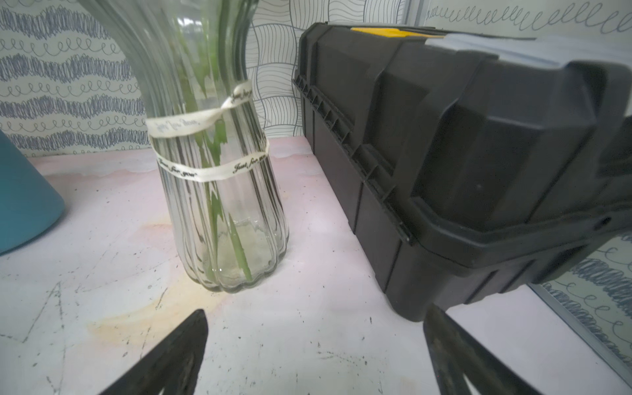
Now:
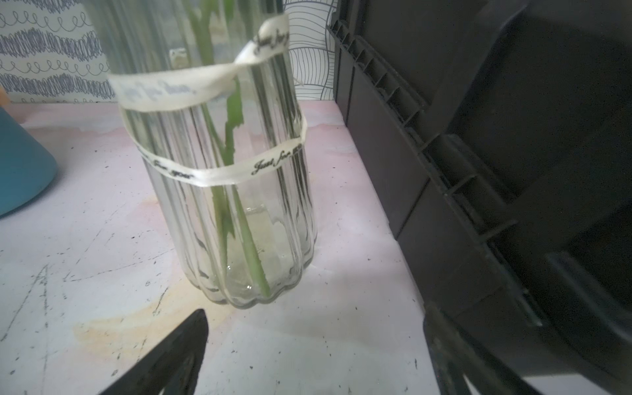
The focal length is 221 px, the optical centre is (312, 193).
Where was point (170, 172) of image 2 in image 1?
[181, 173]
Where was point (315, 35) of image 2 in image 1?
[284, 87]
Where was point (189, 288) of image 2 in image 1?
[186, 285]
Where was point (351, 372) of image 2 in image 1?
[320, 331]
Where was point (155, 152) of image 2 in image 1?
[172, 161]
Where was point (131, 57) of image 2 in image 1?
[162, 106]
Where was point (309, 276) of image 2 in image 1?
[285, 267]
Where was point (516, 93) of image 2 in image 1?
[389, 114]
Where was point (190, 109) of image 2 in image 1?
[196, 134]
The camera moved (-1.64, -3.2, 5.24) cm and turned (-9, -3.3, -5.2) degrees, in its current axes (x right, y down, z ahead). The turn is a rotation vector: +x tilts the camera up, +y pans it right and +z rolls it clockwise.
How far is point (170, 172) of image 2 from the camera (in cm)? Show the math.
Same point in image 1: (181, 173)
Lens distortion: small
Without the rotation = (181, 173) rotated by (9, 3.3, 5.2) degrees = (198, 127)
Disparity in y = 127 − 172 = -45 px
Pixels from centre = 127 − 193 = -66 px
Depth = (focal length × move down − pixels from centre × move ahead) ÷ disparity = (221 × (-3.2) − (-66) × 5.24) ÷ (-45) = (-707.2 − (-345.84)) ÷ (-45) = -361.36 ÷ (-45) = 8.0 cm
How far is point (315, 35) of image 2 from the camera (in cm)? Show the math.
Same point in image 1: (284, 87)
Lens distortion: small, but non-square pixels can throw off triangulation
Depth ≈ 35.5 cm
